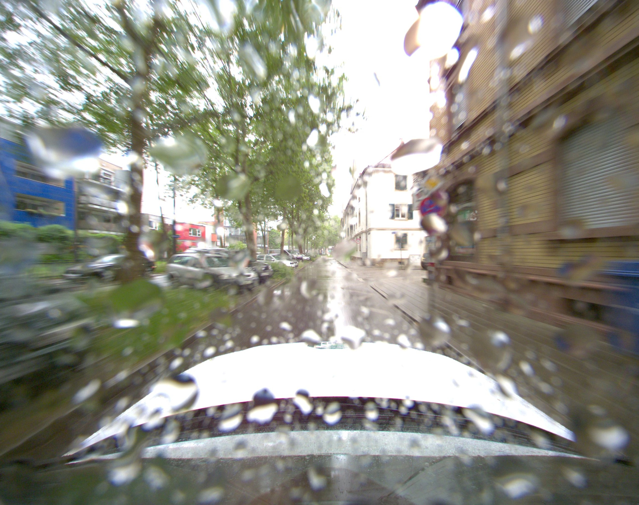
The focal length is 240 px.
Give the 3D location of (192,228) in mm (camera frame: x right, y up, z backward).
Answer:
(-26474, 4419, -48054)

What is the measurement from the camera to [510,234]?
5655mm

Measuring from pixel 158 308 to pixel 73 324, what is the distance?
8.73 ft

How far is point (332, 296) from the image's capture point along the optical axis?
8.30 meters

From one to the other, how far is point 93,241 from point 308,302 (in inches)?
1088

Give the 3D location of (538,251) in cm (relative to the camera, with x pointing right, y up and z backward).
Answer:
(444, 0, -496)

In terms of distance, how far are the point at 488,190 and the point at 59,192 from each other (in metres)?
34.7

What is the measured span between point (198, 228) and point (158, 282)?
47.1 meters

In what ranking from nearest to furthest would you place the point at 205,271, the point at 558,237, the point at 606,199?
the point at 606,199
the point at 558,237
the point at 205,271

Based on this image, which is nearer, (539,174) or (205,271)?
(539,174)

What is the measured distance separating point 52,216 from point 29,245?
6007 millimetres

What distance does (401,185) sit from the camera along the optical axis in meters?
5.86

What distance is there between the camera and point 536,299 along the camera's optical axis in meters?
4.95

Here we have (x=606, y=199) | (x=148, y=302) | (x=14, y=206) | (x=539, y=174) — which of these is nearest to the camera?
(x=606, y=199)

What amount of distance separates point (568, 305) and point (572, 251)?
0.99 metres

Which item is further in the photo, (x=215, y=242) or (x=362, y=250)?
(x=215, y=242)

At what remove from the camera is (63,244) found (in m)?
20.4

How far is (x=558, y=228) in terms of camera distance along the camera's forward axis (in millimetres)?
4598

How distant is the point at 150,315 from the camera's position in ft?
15.6

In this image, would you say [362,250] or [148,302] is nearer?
[148,302]

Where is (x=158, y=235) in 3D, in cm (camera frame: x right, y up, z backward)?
(-2275, 218, -3295)

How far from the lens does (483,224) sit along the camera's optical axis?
6.57 meters

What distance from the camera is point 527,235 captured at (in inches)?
205
